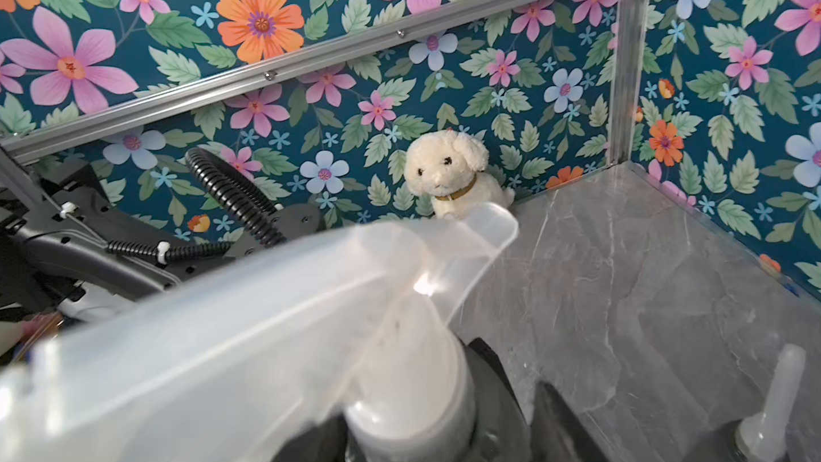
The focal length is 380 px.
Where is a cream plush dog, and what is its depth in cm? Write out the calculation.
Location: (454, 178)
Edges: (404, 182), (488, 166)
Apparent span = √((488 - 404)² + (182 - 166)²) = 86 px
Real span ≈ 14.9 cm
Depth = focal length × real span / apparent span = 380 × 14.9 / 86 = 65.8 cm
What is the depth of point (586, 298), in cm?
62.5
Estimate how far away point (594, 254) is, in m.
0.687
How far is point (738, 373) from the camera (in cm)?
49.8
